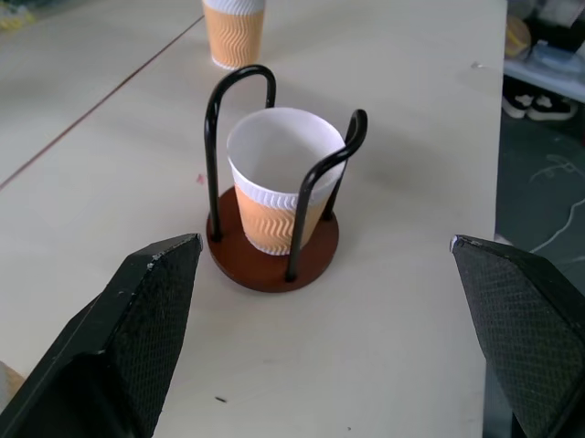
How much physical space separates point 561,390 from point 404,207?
0.263 m

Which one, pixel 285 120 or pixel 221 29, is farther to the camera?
pixel 221 29

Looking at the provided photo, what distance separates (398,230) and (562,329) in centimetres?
24.5

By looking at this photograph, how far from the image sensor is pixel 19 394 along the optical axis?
0.053 meters

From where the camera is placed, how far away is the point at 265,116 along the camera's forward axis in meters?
0.224

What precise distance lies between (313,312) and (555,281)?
197 millimetres

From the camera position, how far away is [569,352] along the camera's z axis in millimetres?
61

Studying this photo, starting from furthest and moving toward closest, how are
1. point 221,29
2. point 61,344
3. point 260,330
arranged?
point 221,29, point 260,330, point 61,344

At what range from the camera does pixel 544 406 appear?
6.7cm

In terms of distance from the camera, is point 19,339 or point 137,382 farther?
point 19,339

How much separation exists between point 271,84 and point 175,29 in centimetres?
28.0

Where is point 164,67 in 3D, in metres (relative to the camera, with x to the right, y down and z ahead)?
(-0.140, -0.167, 0.392)

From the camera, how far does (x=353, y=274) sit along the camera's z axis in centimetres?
27.6

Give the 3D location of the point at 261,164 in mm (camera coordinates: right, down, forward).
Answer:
(-20, -37, 243)

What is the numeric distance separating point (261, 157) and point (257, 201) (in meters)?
0.044

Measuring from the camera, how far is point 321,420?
218 mm

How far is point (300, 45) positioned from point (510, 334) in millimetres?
441

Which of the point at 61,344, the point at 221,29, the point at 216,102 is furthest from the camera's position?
the point at 221,29

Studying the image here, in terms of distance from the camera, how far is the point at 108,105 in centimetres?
35.0

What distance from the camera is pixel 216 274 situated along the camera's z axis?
265 millimetres

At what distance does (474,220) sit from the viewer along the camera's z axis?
321 mm

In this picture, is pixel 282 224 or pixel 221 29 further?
pixel 221 29

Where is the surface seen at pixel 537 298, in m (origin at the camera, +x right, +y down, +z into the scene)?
(0.047, 0.015, 0.068)
